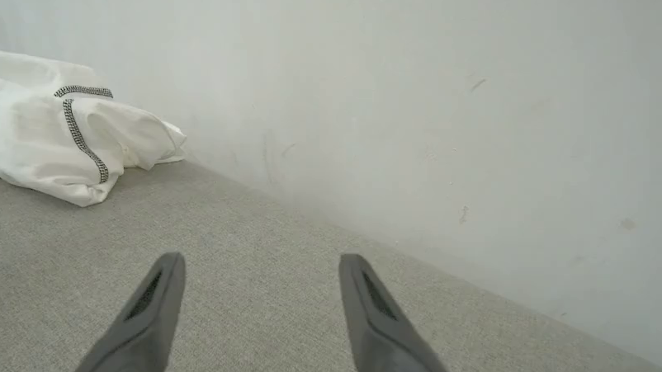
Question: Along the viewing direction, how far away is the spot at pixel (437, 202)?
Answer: 17.8 inches

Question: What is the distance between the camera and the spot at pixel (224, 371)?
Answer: 8.0 inches

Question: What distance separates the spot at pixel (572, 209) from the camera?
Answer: 15.4 inches

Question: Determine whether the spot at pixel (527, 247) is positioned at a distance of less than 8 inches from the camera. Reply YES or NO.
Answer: NO

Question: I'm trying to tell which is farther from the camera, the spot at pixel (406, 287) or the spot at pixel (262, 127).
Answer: the spot at pixel (262, 127)

